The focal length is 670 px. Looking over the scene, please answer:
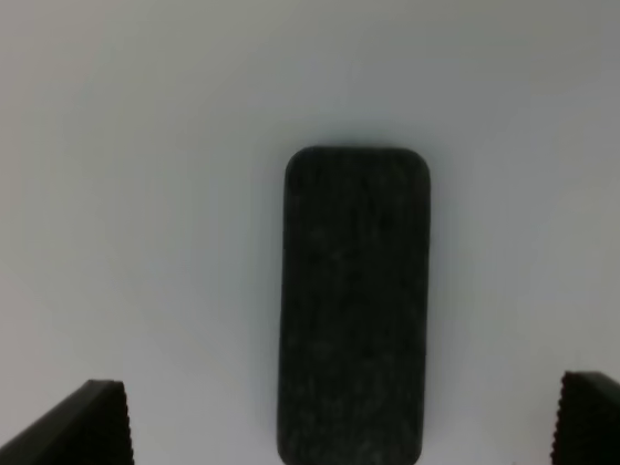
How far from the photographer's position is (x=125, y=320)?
26.5 cm

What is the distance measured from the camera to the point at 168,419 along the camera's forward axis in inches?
10.44

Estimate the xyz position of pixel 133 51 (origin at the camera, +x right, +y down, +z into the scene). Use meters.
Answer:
(-0.068, -0.070, 0.263)

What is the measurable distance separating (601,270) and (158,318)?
0.17 metres

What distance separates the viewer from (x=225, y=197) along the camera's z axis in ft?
0.87

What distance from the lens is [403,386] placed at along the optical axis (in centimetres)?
24.8

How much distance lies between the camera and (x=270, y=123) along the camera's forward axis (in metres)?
0.26

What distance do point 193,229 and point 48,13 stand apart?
100 mm

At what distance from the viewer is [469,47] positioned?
10.36 inches

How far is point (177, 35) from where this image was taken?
10.38 inches

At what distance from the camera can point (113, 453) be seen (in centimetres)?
10.8

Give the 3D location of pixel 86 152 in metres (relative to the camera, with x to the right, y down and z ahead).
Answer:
(-0.087, -0.031, 0.264)

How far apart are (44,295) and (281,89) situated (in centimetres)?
12.2

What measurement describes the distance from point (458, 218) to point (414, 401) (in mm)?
72

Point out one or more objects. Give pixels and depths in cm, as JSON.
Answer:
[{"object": "eraser", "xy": [354, 309], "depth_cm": 24.6}]
